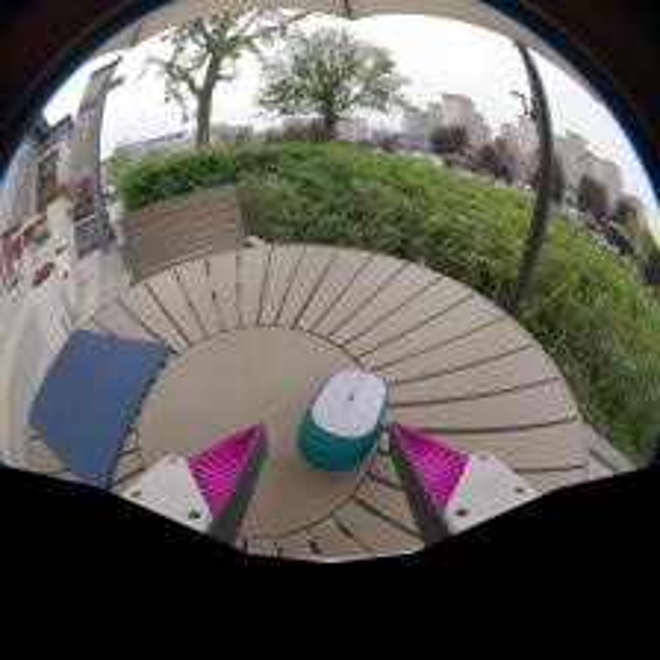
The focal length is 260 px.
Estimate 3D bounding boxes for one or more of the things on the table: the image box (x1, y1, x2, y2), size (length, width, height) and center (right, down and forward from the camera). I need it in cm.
1. teal and white computer mouse: [298, 368, 389, 471]; [9.6, 5.7, 2.9]; [1.3, 7.2, 20.1] cm

